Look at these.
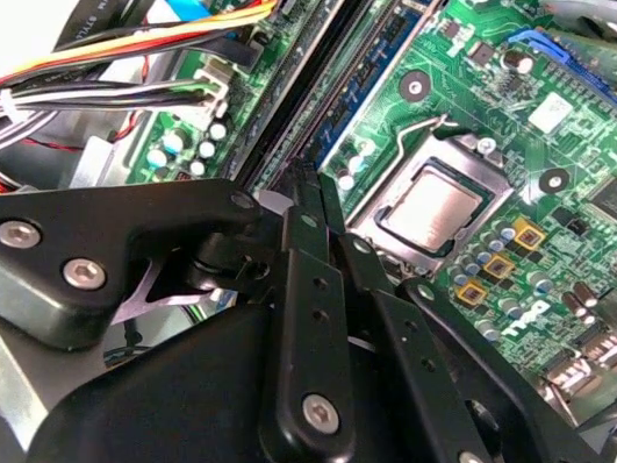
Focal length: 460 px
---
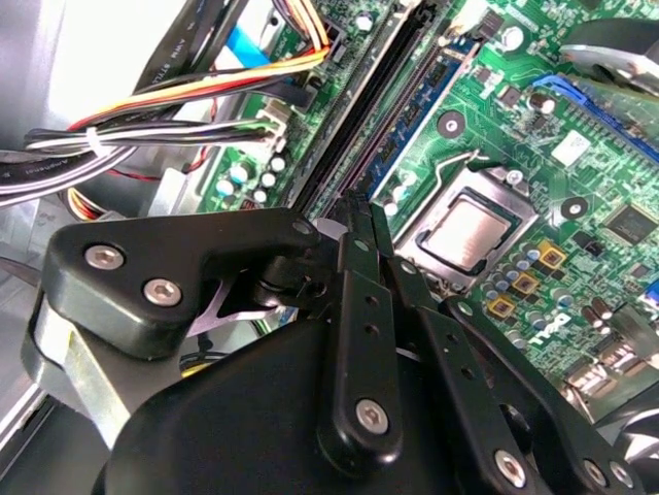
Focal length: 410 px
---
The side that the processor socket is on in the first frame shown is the right.
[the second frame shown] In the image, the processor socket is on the right.
